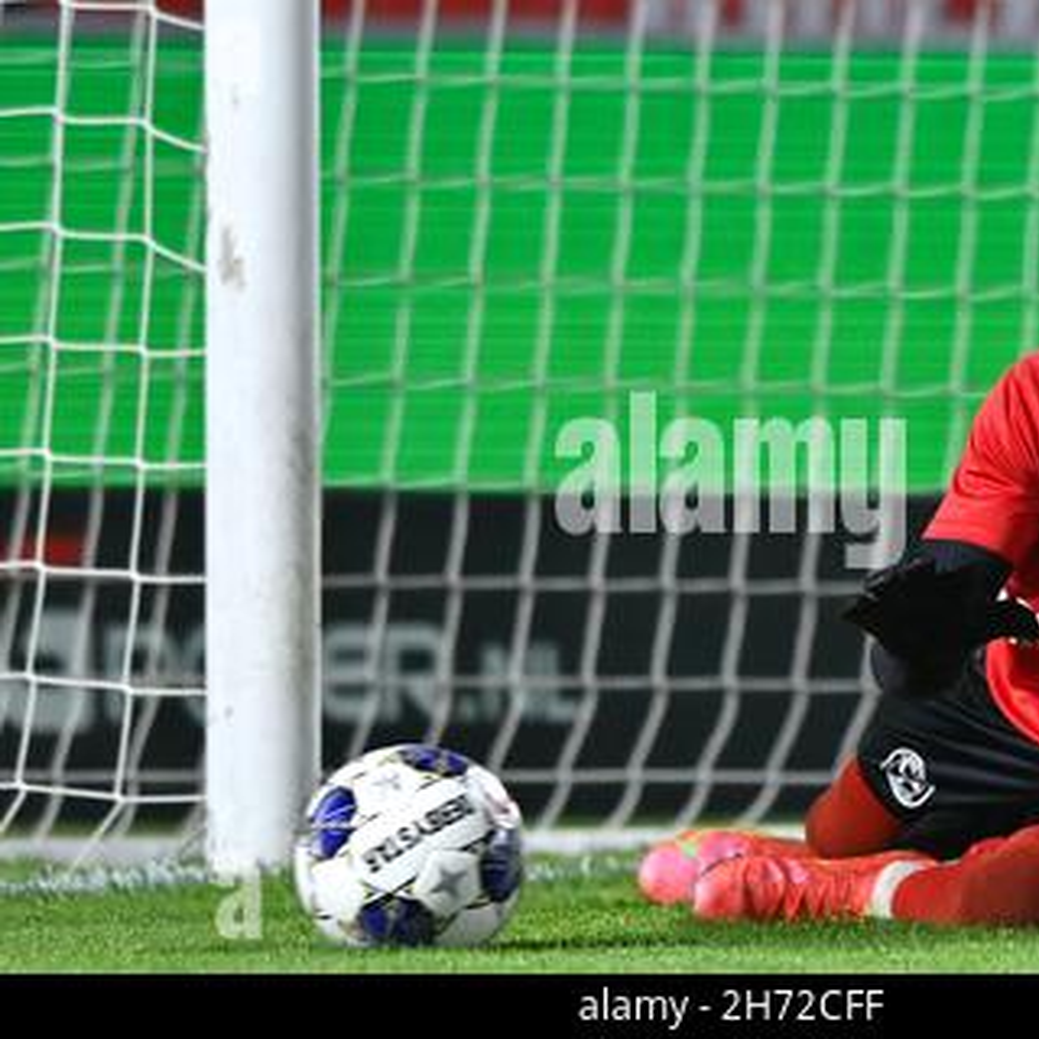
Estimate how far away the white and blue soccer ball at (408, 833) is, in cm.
886.7
